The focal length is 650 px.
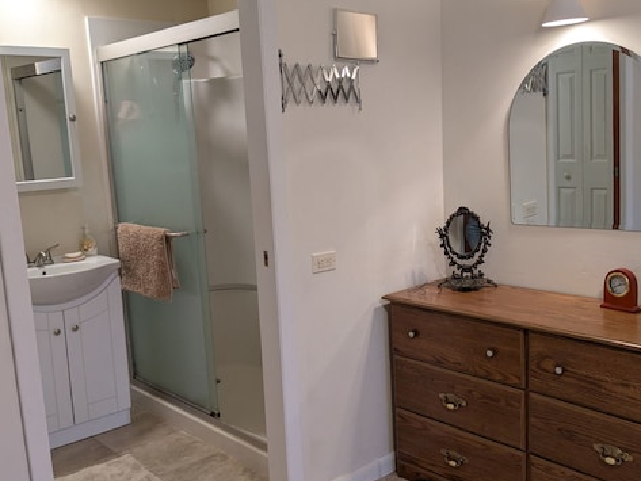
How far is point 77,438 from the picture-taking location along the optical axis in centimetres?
343

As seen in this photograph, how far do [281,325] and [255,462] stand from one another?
0.89 m

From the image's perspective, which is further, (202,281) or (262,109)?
(202,281)

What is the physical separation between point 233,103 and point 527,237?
4.72 feet

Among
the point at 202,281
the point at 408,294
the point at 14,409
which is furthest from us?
the point at 202,281

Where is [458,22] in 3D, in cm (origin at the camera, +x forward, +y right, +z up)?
(285, 61, 96)

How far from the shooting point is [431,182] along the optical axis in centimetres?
298

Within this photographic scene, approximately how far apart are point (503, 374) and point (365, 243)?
2.51ft

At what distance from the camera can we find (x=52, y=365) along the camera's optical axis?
3.27 metres

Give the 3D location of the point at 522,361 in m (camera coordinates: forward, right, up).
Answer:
(2.32, 0.72, -0.43)

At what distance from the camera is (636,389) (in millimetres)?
2017

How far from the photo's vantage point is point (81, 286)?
330cm

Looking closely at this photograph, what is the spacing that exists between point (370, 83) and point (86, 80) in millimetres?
1787

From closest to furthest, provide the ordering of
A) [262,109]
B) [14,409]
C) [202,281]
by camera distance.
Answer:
[14,409], [262,109], [202,281]

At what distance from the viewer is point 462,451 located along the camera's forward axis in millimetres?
2579

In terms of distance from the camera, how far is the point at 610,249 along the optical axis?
248cm

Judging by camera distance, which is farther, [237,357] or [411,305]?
[237,357]

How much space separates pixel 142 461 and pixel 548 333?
6.64ft

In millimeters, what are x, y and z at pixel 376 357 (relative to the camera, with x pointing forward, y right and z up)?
(2840, 242, -507)

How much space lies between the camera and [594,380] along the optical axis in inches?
83.5

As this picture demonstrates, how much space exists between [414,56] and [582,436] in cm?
167

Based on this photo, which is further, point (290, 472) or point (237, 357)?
point (237, 357)

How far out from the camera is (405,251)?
2.90 m
